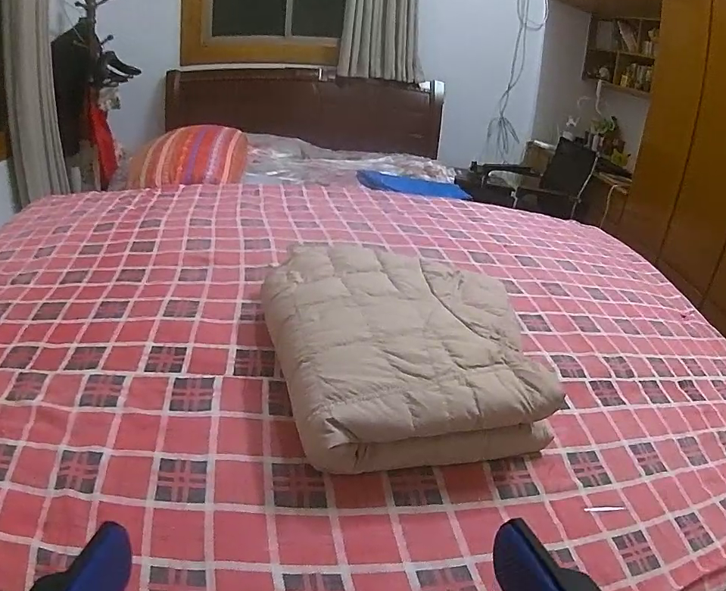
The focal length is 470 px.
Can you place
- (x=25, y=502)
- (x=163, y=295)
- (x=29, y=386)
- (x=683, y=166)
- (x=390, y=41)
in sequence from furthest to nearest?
(x=390, y=41), (x=683, y=166), (x=163, y=295), (x=29, y=386), (x=25, y=502)

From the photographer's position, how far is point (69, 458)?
0.742ft

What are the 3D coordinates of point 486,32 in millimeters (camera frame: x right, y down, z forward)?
(871, -1846, 2759)

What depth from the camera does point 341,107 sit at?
292.8 centimetres

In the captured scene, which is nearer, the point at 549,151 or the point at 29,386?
the point at 29,386

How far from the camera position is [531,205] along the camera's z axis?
2567 millimetres

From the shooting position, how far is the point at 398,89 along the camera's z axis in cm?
289.3

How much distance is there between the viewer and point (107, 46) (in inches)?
98.87

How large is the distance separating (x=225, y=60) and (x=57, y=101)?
1.231 metres

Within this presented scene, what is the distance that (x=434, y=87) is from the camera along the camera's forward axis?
2.901 meters

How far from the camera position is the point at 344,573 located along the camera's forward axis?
0.646 feet

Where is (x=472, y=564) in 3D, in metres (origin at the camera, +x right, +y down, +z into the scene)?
(0.062, 0.139, 0.212)

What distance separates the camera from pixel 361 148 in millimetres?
3048

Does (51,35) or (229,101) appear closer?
(51,35)

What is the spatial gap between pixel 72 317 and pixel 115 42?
3.137 meters

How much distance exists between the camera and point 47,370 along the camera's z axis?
0.959 feet

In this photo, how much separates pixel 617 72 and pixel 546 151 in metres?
0.805

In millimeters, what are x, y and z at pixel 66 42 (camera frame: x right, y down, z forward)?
(-1521, -1498, 1887)

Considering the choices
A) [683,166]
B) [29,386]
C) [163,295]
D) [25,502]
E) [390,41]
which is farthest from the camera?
[390,41]

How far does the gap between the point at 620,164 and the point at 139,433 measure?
317.5 centimetres

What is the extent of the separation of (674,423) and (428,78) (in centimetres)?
300.3

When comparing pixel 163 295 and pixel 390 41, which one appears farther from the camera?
pixel 390 41

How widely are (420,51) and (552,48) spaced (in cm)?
96.2
